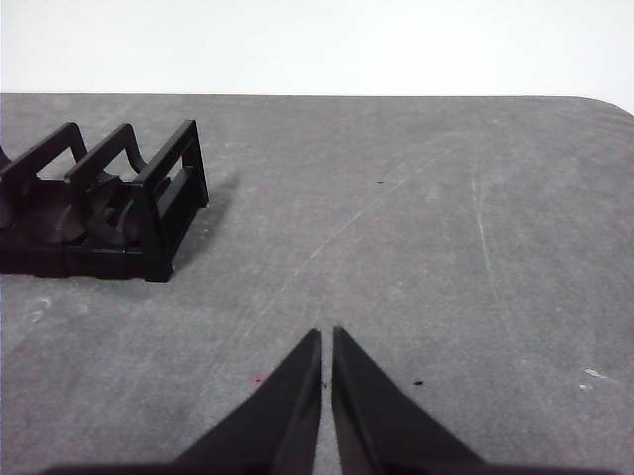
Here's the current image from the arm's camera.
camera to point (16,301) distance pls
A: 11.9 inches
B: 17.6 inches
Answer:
A
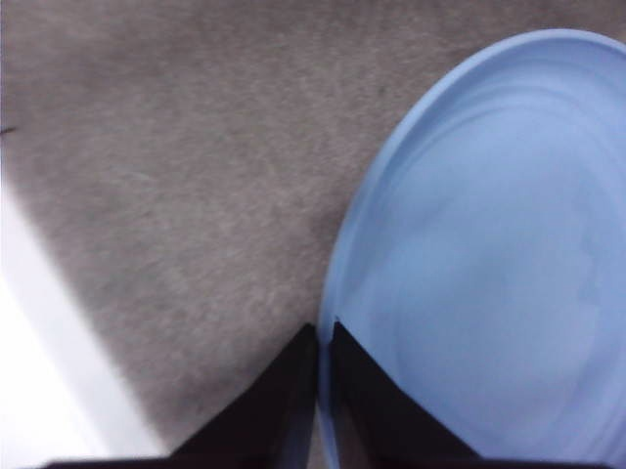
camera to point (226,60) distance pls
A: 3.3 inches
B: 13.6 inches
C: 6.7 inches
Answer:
C
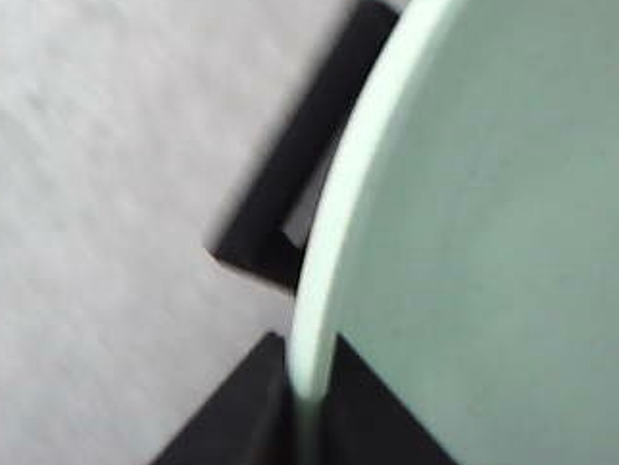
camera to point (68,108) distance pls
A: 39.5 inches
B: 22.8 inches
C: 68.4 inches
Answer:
B
